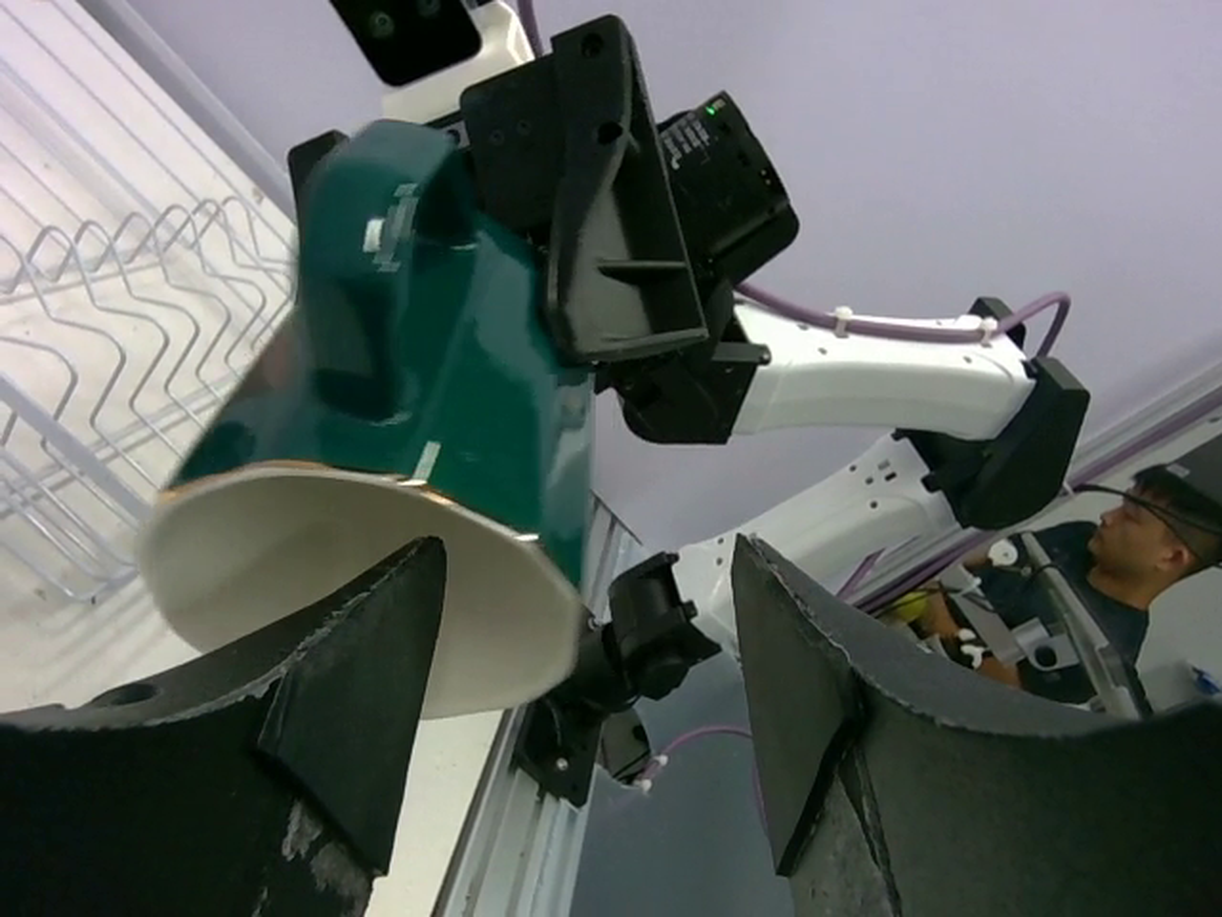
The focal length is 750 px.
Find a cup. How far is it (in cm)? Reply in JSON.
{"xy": [409, 409], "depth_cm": 12.9}
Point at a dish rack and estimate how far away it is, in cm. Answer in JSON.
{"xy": [146, 262], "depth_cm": 54.7}
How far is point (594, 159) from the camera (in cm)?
20.7
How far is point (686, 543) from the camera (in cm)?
90.1
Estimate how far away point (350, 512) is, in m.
0.125
